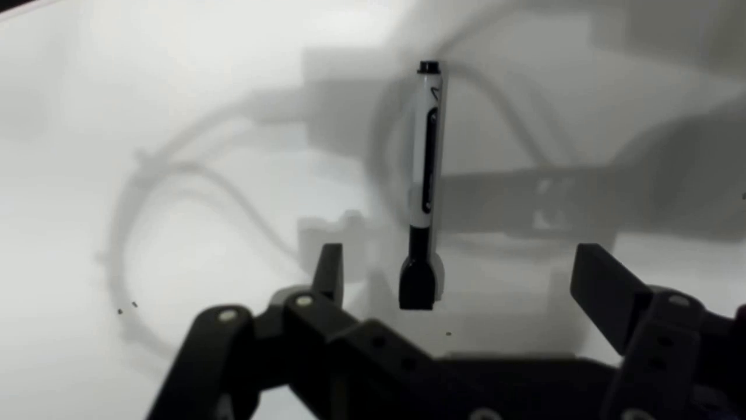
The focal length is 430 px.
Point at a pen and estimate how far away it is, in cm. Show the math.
Position in the image: (426, 152)
Opposite edges: (417, 309), (424, 61)
Size in pixels = sqrt((424 - 417)^2 + (309 - 61)^2) = 248 px
True size ≈ 12.2 cm
Depth = focal length * true size / size in pixels = 430 * 12.2 / 248 = 21.2 cm
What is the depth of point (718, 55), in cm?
18.6
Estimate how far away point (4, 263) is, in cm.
21.7
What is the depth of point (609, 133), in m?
0.199
